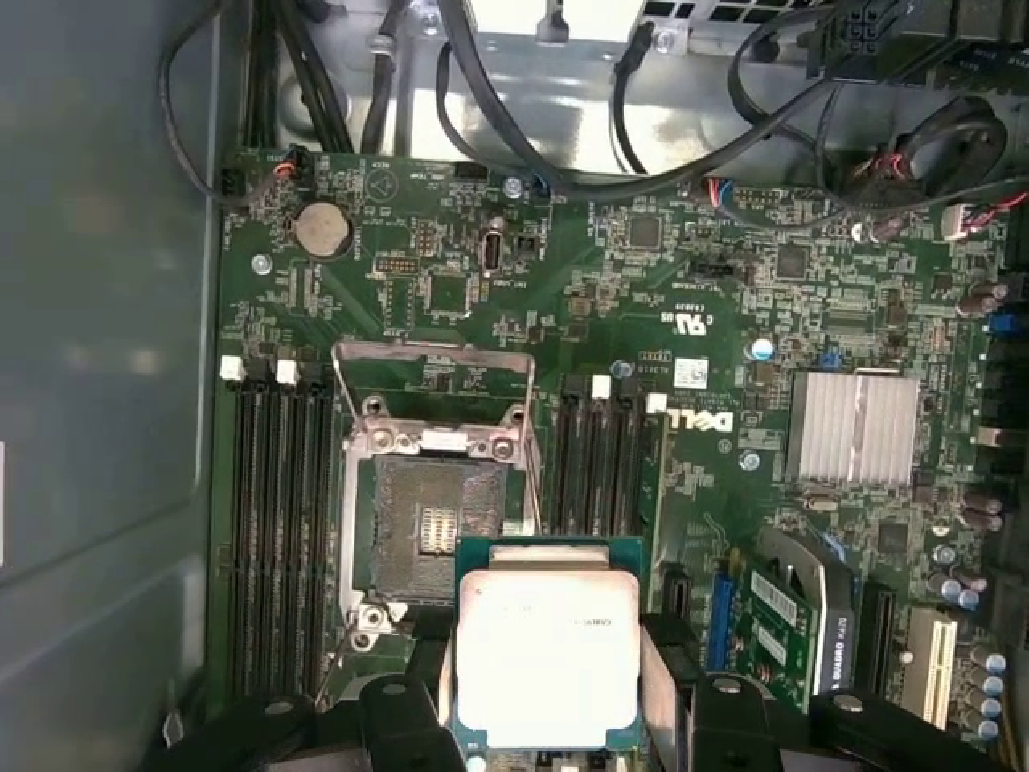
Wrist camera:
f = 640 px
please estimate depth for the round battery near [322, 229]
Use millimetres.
240 millimetres
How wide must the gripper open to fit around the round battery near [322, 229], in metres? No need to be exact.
0.02 metres
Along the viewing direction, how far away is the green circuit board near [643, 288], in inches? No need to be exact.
10 inches
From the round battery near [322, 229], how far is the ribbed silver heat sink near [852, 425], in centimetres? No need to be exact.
22 centimetres
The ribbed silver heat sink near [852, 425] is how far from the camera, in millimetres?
242 millimetres
